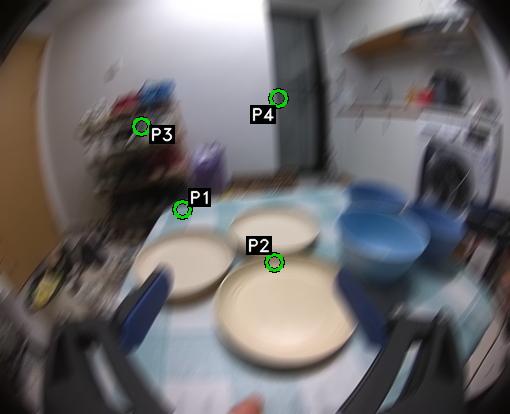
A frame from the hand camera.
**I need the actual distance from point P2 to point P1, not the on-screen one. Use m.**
I get 0.399 m.

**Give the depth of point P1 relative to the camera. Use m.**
Roughly 0.600 m from the viewpoint.

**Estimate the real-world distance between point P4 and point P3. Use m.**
approx 1.459 m

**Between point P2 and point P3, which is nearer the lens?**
Point P2 is in front.

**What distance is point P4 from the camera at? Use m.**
The camera is 1.838 m from point P4.

